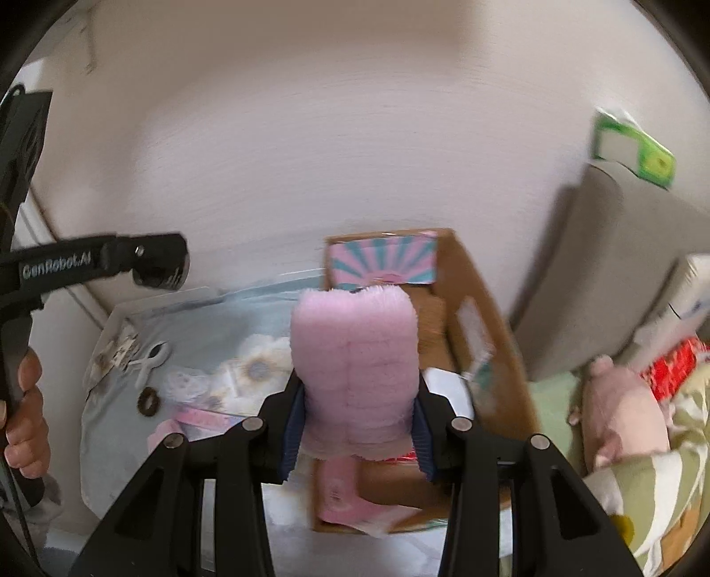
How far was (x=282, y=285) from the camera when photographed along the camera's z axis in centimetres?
40.4

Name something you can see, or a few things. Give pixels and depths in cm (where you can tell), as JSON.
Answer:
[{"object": "open cardboard box", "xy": [497, 358], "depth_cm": 21.6}, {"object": "brown hair tie", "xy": [149, 402]}, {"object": "clear packet", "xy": [187, 384]}, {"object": "fluffy pink cloth", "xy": [357, 377], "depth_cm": 9.3}, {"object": "white clip", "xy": [153, 362], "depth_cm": 32.9}]

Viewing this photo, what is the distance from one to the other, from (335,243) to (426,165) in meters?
0.149

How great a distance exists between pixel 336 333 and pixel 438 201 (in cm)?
29.9

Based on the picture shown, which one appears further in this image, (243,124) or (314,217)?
(314,217)

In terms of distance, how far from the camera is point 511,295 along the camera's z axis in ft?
1.566

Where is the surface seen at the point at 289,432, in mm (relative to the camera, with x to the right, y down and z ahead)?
(-20, 42, 77)

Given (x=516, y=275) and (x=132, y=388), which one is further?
(x=516, y=275)

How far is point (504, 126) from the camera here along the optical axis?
252 mm

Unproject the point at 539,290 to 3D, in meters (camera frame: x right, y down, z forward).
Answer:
(0.341, -0.016, 0.419)

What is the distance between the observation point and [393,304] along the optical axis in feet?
0.305

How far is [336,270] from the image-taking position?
0.351 meters

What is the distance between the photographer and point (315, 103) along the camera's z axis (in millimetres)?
233

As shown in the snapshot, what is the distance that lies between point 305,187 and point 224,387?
27.2 centimetres

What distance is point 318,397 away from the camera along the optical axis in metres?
0.098

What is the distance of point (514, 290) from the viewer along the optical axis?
18.50 inches

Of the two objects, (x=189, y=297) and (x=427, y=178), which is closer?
(x=427, y=178)

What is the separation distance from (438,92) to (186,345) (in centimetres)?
47.9
